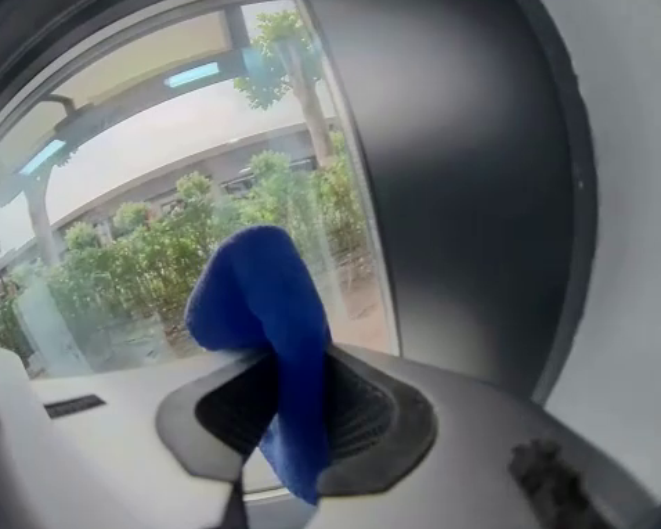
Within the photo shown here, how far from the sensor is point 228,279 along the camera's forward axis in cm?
9.6

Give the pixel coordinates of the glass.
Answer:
(202, 202)

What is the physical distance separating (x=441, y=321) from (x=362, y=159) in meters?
0.115

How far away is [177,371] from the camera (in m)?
0.064

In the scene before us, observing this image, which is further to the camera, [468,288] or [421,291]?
[421,291]

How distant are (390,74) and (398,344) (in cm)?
19.4

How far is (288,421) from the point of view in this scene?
9.5 cm

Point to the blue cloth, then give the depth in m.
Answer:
(273, 326), 0.093 m

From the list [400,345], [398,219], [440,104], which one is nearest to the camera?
[440,104]

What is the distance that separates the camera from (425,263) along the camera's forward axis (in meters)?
0.121

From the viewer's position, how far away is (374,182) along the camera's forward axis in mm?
130

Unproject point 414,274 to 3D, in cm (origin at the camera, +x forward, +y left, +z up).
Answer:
(13.4, -5.4, -0.7)

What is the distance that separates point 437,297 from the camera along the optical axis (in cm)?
12.2

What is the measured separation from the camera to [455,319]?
0.114 m

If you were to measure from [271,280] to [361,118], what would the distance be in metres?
0.110

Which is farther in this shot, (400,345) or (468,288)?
(400,345)

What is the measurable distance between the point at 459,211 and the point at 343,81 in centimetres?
10.6

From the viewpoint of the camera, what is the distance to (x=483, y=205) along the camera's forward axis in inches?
3.05

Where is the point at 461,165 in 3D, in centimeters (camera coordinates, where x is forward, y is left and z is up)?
(7.6, -5.6, 4.0)
